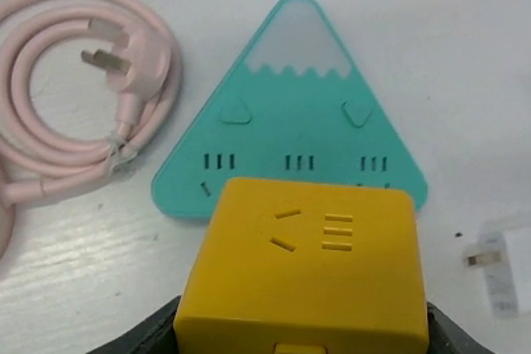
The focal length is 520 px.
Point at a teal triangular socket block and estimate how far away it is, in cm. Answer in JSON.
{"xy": [294, 112], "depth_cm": 27.3}
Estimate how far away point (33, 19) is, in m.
0.273
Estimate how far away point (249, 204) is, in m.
0.147
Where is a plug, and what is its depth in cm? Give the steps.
Location: (137, 60)
Opposite edges: (92, 66), (162, 84)
Span in pixels = √((162 − 92)² + (84 − 66)²) = 72 px
Actual span ≈ 3.4 cm
Depth = focal length × actual span / span in pixels = 520 × 3.4 / 72 = 24.6 cm
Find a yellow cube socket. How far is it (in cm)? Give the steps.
Location: (300, 322)
Opposite edges: (178, 310), (426, 330)
Span in pixels = √((426 − 178)² + (330 − 310)²) = 249 px
Actual span ≈ 5.6 cm
Depth = focal length × actual span / span in pixels = 520 × 5.6 / 249 = 11.7 cm
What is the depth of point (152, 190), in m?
0.260
